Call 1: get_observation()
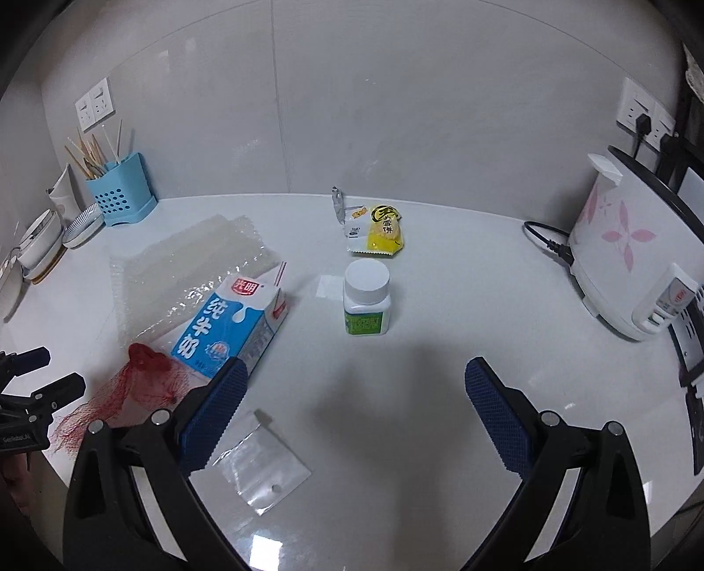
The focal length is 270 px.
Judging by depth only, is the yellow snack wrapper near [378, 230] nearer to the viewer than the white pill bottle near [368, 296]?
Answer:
no
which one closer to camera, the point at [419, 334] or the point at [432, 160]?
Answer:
point at [419, 334]
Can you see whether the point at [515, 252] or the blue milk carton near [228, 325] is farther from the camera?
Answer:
point at [515, 252]
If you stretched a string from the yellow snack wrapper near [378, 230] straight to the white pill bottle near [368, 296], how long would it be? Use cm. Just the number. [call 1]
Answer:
13.5
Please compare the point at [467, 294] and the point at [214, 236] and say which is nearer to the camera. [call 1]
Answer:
point at [467, 294]
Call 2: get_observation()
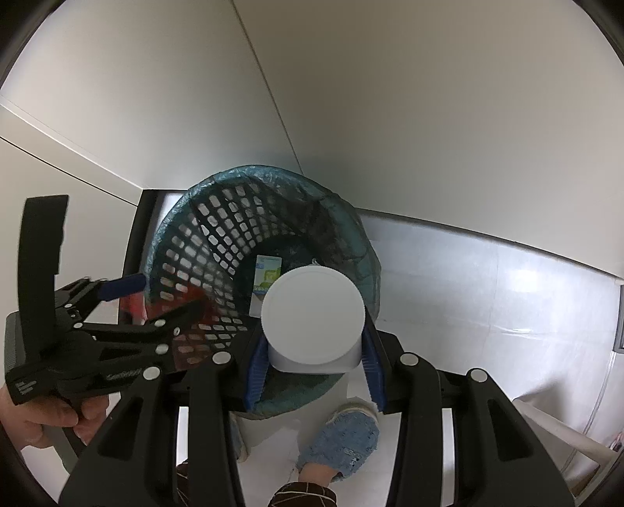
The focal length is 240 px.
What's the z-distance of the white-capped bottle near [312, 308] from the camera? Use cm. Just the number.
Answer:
9.2
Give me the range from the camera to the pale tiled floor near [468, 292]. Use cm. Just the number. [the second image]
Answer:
43.3
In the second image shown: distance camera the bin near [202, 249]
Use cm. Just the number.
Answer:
33.5
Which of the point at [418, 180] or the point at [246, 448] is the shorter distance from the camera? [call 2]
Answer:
point at [418, 180]
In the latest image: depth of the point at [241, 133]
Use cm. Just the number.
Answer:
22.0
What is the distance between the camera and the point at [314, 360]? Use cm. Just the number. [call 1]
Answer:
24.0
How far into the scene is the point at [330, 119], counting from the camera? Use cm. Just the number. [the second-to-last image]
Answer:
32.8
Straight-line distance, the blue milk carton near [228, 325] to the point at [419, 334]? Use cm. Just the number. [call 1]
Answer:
17.9
